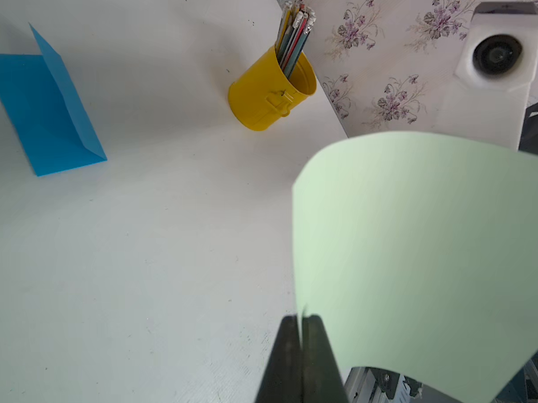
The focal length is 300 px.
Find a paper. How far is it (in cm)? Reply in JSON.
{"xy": [32, 82], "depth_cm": 29.4}
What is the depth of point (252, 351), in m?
0.355
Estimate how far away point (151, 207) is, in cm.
33.3
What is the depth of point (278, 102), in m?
0.452
